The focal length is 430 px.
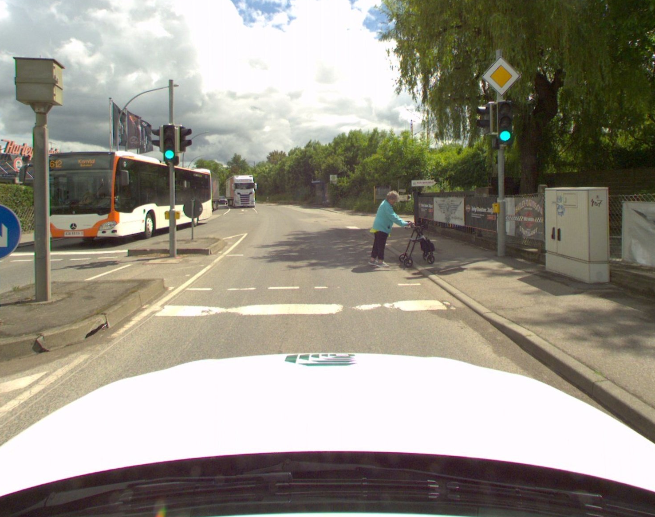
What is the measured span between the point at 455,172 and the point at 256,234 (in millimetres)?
24603

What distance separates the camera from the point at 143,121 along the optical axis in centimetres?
3414

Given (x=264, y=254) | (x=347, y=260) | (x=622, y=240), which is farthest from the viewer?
(x=264, y=254)

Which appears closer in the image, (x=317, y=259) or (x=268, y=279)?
(x=268, y=279)

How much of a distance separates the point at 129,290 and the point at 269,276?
2471mm

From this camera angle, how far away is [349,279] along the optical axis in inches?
302

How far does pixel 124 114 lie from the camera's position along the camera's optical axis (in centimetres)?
2780

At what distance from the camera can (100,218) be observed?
1278 centimetres

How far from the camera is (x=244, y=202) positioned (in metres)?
51.6

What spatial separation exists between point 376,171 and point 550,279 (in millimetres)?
31471

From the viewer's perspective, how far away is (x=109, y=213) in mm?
12699

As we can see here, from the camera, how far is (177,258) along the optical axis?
10.2 m

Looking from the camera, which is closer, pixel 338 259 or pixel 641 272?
pixel 641 272

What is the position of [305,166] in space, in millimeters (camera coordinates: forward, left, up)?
(60804, 3300, 13243)

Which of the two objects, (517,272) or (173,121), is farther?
(173,121)

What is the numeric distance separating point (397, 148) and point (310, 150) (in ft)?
88.8

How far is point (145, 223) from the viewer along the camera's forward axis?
15.1 m

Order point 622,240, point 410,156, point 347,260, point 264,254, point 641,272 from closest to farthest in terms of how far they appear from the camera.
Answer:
point 622,240, point 641,272, point 347,260, point 264,254, point 410,156

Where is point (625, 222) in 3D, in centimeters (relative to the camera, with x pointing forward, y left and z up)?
(601, -406, 51)

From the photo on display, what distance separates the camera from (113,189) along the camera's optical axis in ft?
42.0

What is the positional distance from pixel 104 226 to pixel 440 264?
10.2m

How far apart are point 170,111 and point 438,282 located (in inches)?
287

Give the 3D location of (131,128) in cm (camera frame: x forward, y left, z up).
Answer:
(3088, 1481, 966)
